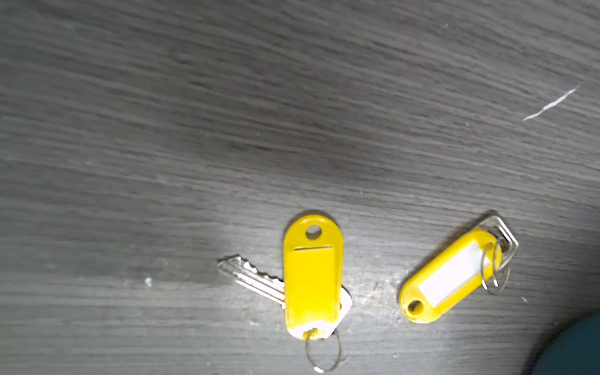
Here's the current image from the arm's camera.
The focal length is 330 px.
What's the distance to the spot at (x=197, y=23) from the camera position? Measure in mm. 99
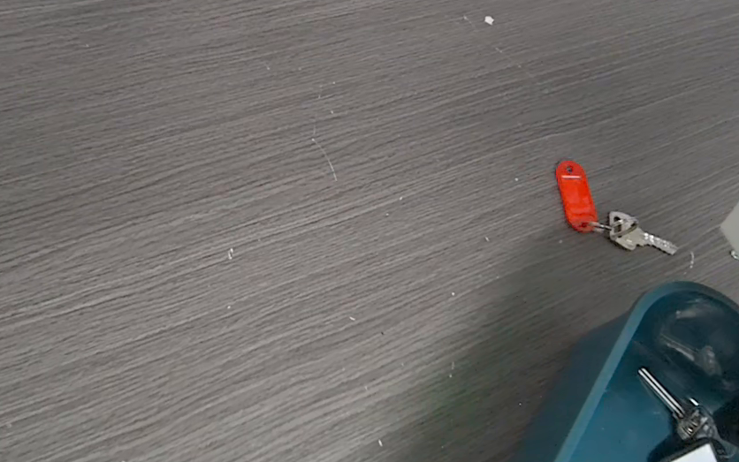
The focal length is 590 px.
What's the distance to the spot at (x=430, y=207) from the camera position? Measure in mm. 390
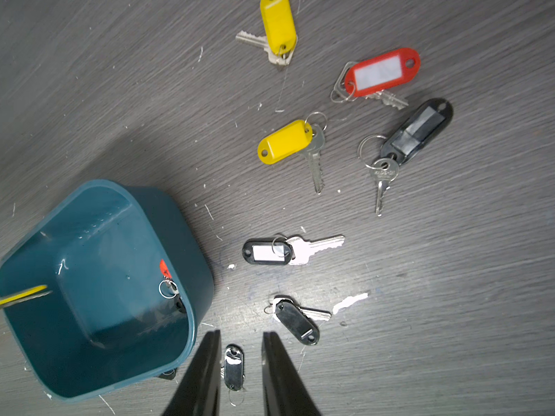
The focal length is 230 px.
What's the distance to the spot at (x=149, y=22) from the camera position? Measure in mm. 214
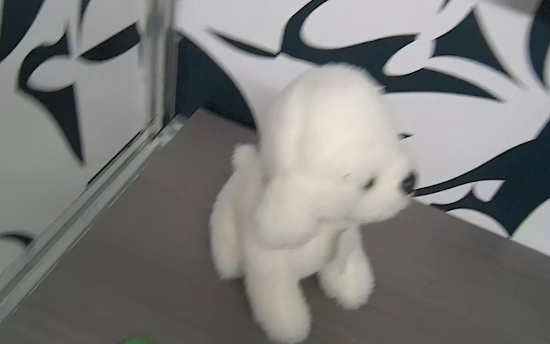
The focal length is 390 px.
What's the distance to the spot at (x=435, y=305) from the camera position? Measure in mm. 445
